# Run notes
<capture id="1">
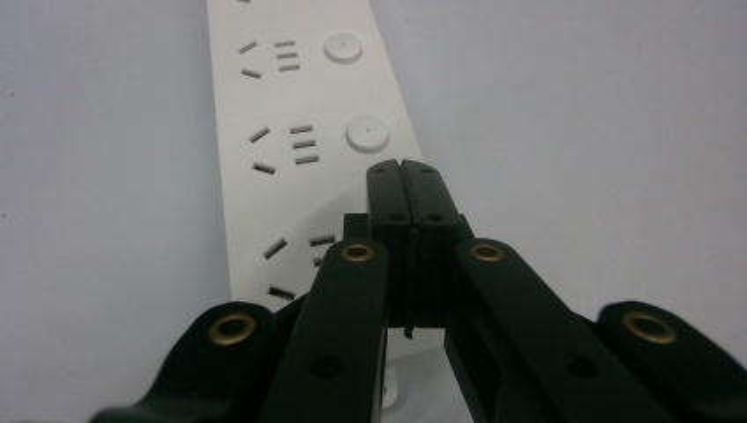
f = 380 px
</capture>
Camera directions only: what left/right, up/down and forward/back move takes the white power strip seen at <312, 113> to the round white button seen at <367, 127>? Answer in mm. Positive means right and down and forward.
(19, 6, -3)
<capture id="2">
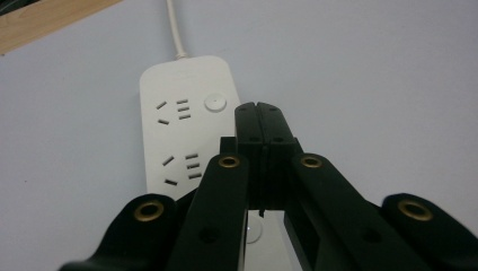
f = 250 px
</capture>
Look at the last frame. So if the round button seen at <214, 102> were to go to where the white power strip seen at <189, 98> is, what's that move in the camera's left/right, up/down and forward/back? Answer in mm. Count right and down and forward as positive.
(-17, -3, 3)
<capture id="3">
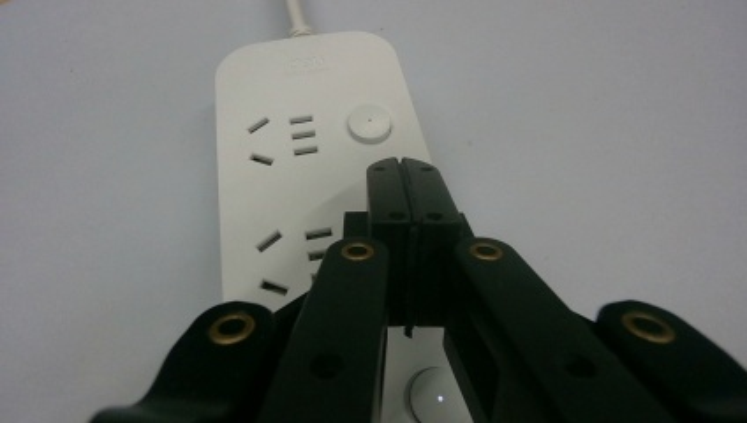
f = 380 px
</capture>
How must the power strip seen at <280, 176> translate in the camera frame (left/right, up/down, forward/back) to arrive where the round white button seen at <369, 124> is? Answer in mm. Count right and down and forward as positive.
(27, -18, 8)
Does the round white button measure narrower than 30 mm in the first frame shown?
Yes
